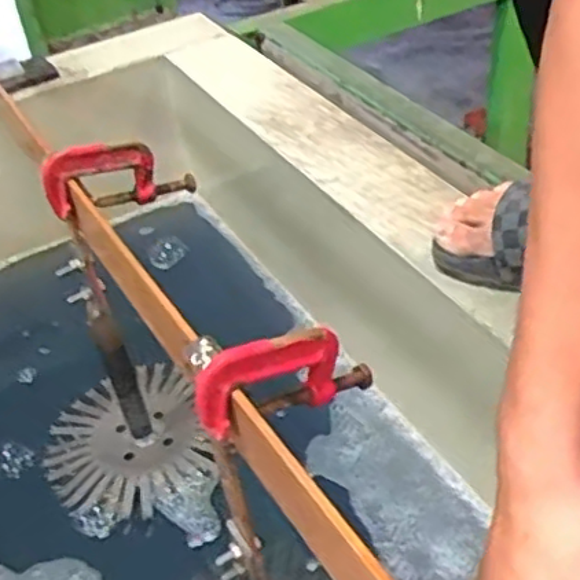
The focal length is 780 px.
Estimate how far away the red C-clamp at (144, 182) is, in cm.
65.7
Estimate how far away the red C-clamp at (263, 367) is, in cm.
46.7
